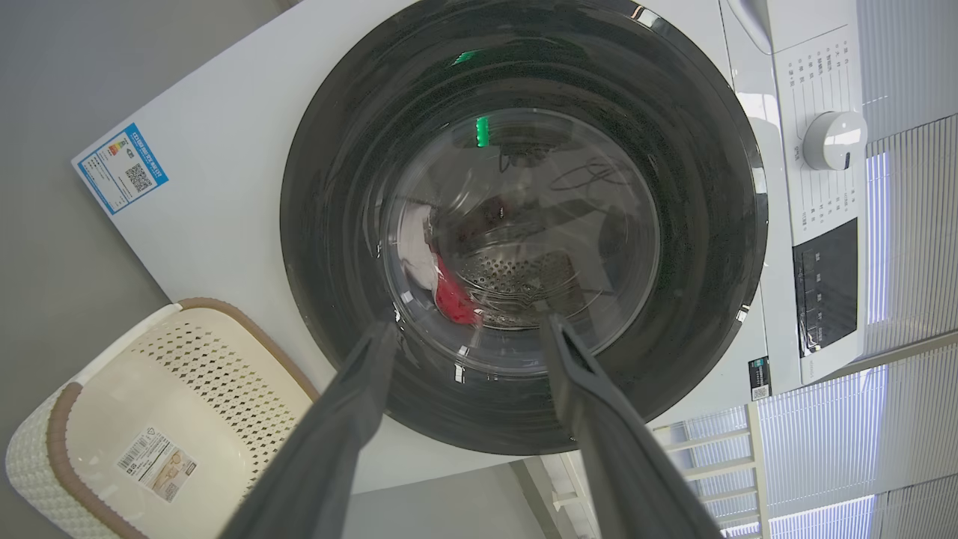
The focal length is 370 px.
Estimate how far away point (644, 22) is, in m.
0.267
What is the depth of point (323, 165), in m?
0.331
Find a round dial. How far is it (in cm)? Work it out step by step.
Position in the image: (836, 135)
Edges: (804, 140), (867, 140)
Apparent size = 867 - 804 = 63 px
True size ~ 5.7 cm
Distance = focal length * true size / apparent size = 370 * 5.7 / 63 = 33.5 cm
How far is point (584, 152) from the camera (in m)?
0.364
